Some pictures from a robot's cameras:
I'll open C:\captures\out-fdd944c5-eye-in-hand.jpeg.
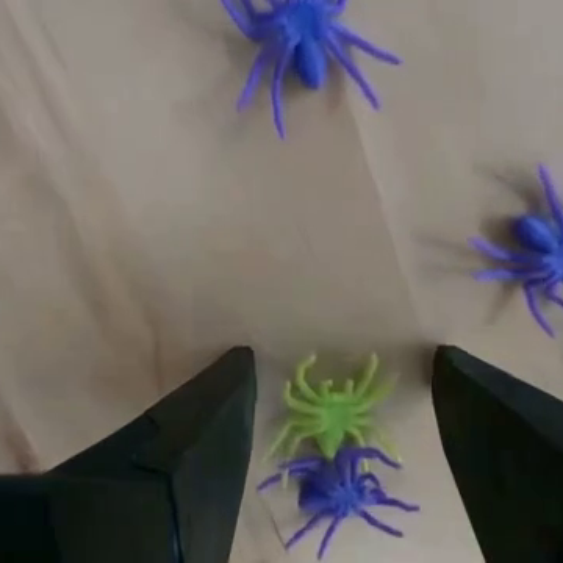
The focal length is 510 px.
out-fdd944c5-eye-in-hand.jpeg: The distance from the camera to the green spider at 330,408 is 110 mm.
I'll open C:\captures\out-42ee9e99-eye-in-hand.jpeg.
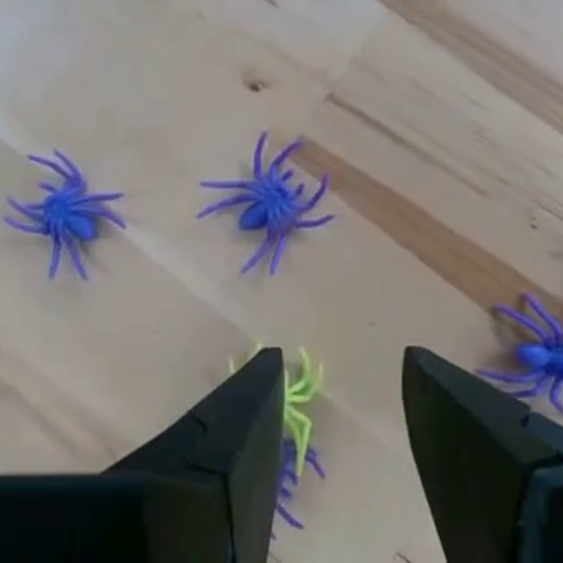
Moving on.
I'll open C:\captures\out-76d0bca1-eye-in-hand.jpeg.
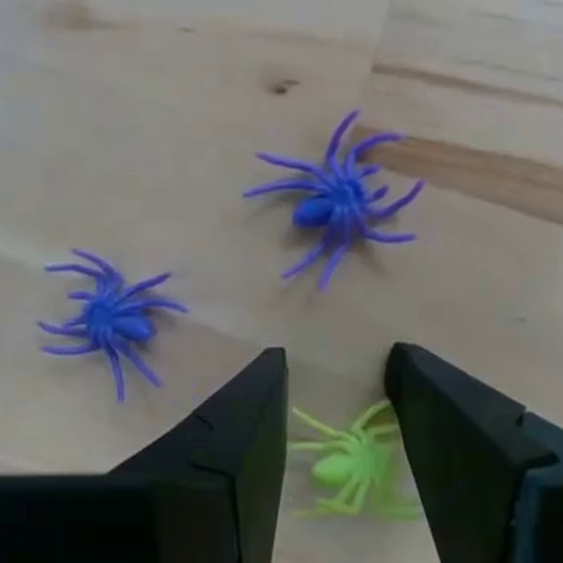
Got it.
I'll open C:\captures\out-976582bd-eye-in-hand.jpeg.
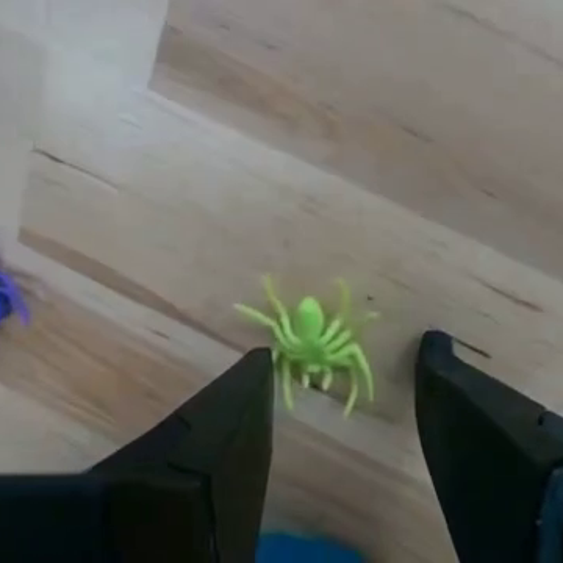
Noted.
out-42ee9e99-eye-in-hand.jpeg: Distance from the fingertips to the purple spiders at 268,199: 49 mm.
